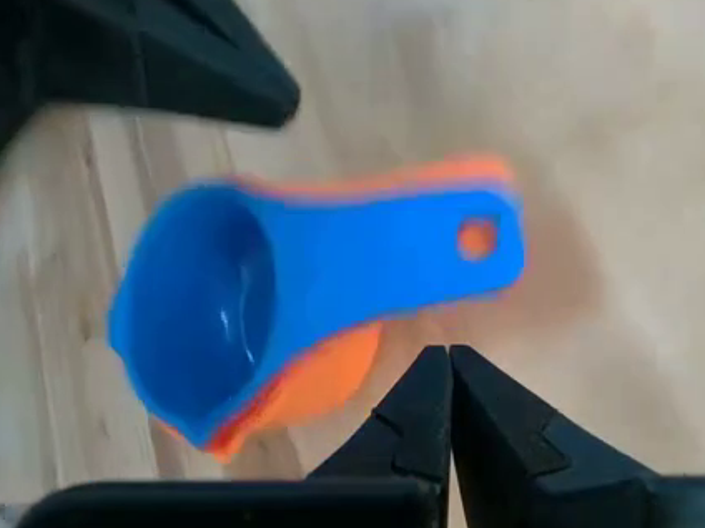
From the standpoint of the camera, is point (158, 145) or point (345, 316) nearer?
point (345, 316)

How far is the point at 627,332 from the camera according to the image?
0.150 m

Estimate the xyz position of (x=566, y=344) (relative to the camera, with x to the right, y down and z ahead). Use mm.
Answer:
(66, 25, 160)

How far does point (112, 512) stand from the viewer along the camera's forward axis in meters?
0.036

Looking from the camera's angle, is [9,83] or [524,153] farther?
[524,153]

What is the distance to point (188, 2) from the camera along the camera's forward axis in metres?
0.139

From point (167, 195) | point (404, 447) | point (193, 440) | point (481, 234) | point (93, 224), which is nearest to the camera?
point (404, 447)

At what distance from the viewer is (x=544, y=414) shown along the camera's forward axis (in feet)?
0.237

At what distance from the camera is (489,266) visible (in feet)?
0.429

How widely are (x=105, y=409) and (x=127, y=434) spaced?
0.024 m

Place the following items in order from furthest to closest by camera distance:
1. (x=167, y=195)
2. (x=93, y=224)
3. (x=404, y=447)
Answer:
(x=93, y=224)
(x=167, y=195)
(x=404, y=447)

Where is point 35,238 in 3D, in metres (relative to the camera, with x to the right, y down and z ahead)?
(-0.207, -0.017, 0.375)

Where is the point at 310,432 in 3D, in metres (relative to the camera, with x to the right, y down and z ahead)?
(-0.016, 0.067, 0.214)

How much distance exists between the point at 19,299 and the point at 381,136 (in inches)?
11.42

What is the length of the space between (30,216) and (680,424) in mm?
397

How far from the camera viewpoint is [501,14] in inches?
7.50

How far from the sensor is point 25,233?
0.383 metres

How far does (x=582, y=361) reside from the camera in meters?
0.156

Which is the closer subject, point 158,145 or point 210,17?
point 210,17

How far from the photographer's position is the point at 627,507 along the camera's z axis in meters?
0.038

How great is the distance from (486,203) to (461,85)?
0.080 m

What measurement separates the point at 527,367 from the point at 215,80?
0.400 feet

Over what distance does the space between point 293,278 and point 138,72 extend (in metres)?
0.064
